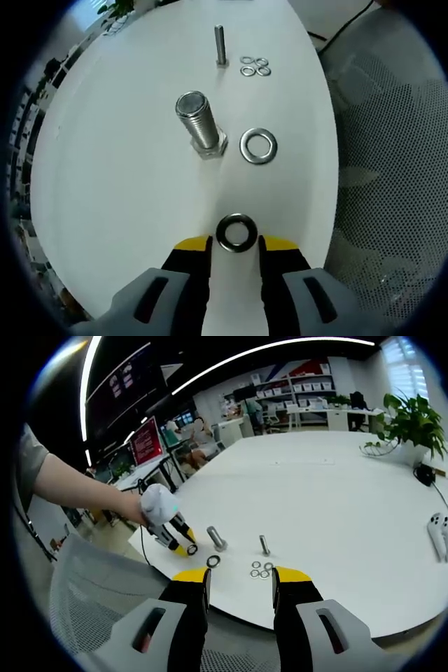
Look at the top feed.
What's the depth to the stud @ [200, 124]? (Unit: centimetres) Estimated at 8.4 centimetres.
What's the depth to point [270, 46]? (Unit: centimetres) Estimated at 16.8 centimetres.
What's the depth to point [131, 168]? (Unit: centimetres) Estimated at 13.7 centimetres.
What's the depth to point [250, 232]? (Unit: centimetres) Estimated at 12.4 centimetres.
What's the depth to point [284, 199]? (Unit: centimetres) Estimated at 12.9 centimetres.
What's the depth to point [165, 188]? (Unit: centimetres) Estimated at 13.3 centimetres.
